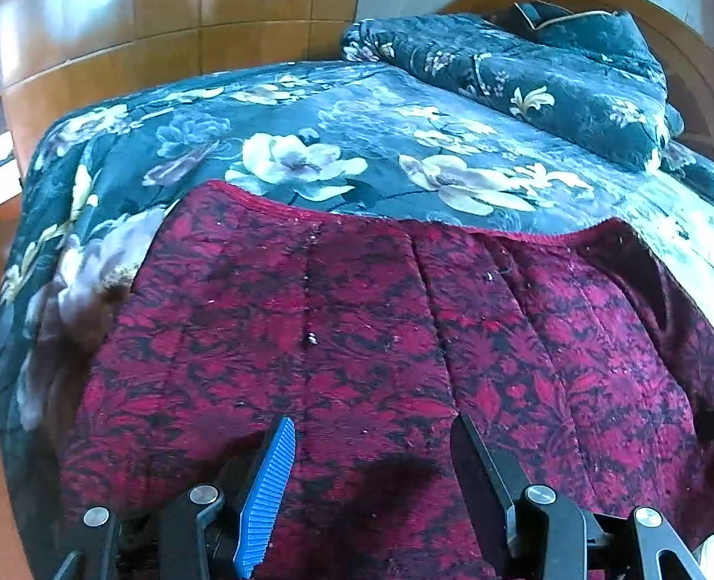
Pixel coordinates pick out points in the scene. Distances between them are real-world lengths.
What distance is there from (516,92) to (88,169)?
3.165 feet

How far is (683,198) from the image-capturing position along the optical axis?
659 millimetres

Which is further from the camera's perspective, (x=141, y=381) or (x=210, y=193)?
(x=210, y=193)

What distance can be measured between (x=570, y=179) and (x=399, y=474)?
0.622 metres

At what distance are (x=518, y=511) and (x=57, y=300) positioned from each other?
341 millimetres

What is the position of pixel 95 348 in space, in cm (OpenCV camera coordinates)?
(-18.8, 3.6, 22.1)

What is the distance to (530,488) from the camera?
69 mm

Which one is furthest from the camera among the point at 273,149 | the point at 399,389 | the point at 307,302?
the point at 273,149

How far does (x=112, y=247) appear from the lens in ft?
0.995

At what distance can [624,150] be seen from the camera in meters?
0.701

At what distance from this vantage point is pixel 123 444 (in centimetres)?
10.8

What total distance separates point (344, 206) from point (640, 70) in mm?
1364

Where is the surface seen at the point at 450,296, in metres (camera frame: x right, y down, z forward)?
(0.045, 0.003, 0.177)

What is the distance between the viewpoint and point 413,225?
0.712ft

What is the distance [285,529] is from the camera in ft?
0.325

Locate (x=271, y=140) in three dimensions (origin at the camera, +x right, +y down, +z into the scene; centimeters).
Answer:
(-12.0, -21.1, 49.2)

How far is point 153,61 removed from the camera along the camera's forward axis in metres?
1.463

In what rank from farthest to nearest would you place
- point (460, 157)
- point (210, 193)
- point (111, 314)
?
point (460, 157)
point (111, 314)
point (210, 193)

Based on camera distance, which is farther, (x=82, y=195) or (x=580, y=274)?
(x=82, y=195)

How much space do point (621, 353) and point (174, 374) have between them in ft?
0.726

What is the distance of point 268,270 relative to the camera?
7.08 inches

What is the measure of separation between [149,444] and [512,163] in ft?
2.084

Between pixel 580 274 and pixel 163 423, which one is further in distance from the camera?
pixel 580 274
